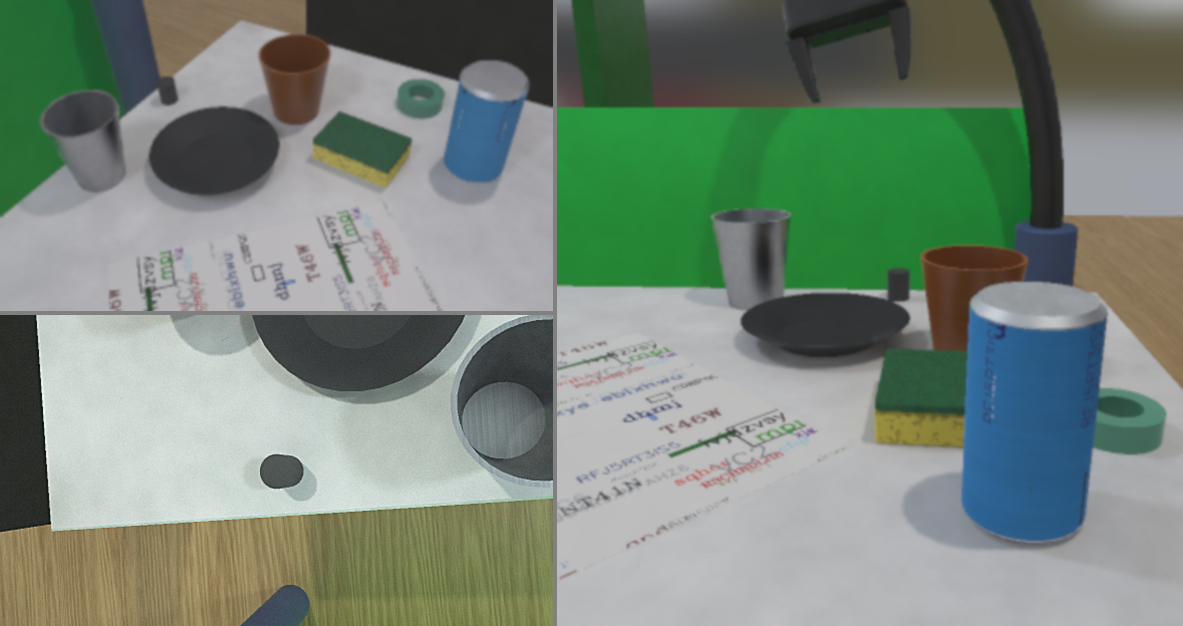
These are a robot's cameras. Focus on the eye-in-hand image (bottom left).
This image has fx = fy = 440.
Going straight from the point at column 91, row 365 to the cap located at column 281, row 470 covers 8 inches.
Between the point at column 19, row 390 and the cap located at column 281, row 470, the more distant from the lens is the point at column 19, row 390.
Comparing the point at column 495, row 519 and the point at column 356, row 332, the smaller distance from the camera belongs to the point at column 356, row 332.
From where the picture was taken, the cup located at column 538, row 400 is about 11 inches away.
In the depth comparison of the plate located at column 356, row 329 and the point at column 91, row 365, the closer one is the plate located at column 356, row 329.
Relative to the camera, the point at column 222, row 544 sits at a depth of 44 inches.
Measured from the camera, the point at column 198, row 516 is 14 inches away.
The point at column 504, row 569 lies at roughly 37 inches from the camera.
